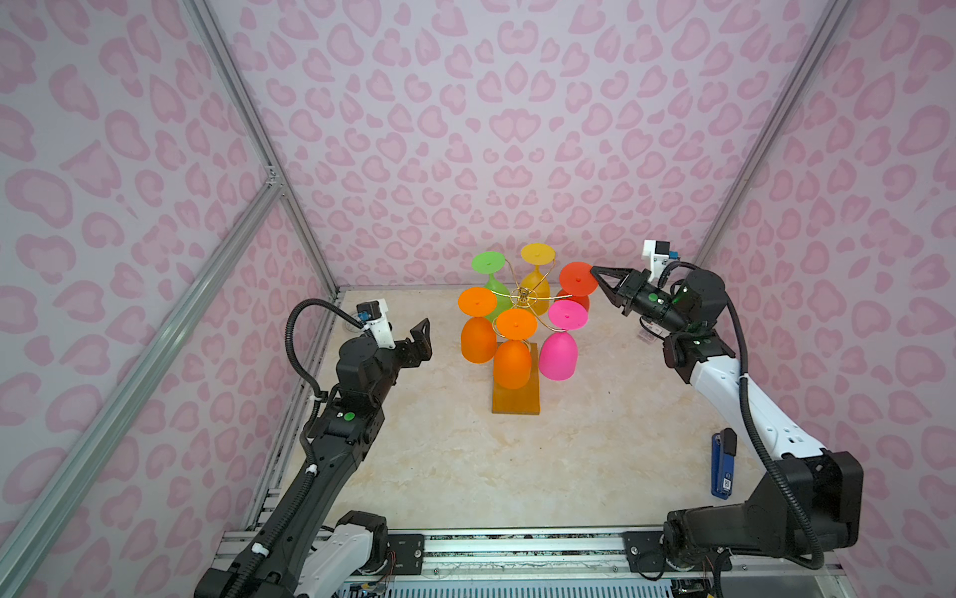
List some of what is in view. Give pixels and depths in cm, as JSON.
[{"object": "gold wire glass rack", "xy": [505, 401], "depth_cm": 94.7}]
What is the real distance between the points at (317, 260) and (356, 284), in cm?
15.6
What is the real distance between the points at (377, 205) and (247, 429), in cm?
65.0
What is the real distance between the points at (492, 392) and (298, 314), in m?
0.56
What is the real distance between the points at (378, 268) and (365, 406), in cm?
71.0
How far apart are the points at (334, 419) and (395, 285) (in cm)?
75.7
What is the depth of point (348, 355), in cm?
55.9
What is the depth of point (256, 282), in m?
0.90
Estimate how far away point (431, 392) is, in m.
0.99
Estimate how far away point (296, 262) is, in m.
1.06
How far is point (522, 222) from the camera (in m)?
1.08
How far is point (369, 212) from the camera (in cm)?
105.2
